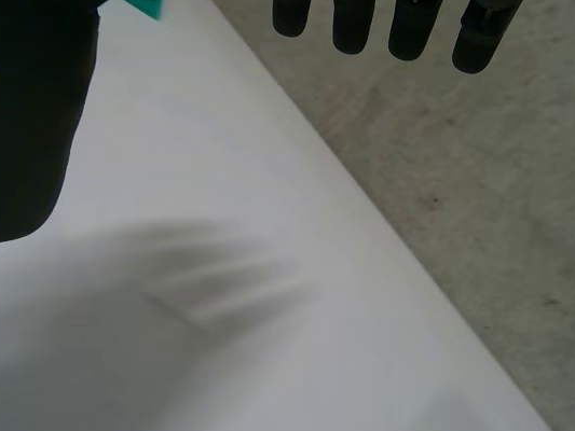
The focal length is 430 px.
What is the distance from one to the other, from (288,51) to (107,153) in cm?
56.7

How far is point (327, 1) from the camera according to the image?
715 millimetres

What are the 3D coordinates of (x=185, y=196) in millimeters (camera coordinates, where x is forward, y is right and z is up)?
(293, -71, 13)

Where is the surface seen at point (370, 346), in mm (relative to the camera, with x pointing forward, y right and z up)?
(351, 67, -106)

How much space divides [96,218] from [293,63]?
0.605 m

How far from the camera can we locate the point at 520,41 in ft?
1.908

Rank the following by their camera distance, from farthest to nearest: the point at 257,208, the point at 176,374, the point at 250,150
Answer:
the point at 250,150, the point at 257,208, the point at 176,374

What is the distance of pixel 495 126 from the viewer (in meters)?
0.601

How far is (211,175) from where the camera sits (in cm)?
34.2

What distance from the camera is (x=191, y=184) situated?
309 millimetres

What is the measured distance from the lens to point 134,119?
31.2 cm

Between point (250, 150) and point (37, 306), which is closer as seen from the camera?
point (37, 306)

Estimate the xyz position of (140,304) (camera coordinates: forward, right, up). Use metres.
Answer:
(0.206, -0.071, -0.043)

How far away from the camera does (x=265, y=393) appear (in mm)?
228

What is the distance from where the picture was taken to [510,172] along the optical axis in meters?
0.594

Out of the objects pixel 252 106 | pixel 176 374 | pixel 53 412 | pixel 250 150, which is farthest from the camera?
pixel 252 106

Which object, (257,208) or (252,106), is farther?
(252,106)

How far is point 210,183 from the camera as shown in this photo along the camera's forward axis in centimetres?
33.1

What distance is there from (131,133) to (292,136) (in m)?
0.326

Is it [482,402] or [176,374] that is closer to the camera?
[176,374]

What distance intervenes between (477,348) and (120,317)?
0.526m

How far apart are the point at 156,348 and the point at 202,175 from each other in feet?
0.536

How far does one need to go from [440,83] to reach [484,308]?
0.335m
